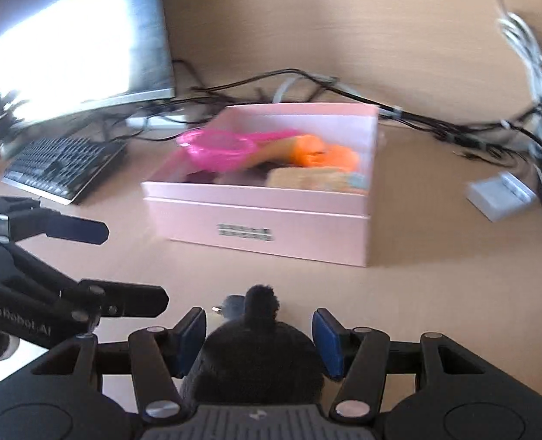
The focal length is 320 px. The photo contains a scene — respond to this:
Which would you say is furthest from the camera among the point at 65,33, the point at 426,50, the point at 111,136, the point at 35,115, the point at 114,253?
the point at 35,115

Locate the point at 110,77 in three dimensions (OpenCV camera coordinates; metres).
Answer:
(-0.285, -0.261, 0.491)

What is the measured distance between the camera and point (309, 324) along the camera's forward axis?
0.217m

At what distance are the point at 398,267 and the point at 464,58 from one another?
1.000 feet

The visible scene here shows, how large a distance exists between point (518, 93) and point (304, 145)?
304 mm

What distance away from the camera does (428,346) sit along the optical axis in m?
0.079

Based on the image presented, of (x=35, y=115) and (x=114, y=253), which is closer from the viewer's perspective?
(x=114, y=253)

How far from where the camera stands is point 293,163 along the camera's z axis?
1.153ft

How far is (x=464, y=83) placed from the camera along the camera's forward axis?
34.9 centimetres

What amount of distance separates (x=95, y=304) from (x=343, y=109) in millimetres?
335

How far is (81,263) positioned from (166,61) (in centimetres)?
30.4

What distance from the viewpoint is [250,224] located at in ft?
0.864

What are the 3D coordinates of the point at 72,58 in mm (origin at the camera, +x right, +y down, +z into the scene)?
(-393, -334, 502)

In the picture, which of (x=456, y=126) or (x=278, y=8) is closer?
(x=456, y=126)

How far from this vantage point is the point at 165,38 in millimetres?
395

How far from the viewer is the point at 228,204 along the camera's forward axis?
0.849ft

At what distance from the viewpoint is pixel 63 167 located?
0.469 meters

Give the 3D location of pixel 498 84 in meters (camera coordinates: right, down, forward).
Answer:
(0.299, -0.183, 0.320)

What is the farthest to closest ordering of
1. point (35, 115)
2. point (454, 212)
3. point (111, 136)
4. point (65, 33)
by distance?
1. point (35, 115)
2. point (111, 136)
3. point (65, 33)
4. point (454, 212)

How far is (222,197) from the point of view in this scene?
25.8 cm

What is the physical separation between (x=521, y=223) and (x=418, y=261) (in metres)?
0.136

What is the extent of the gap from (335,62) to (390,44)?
0.090 meters

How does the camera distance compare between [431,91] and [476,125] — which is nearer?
[476,125]
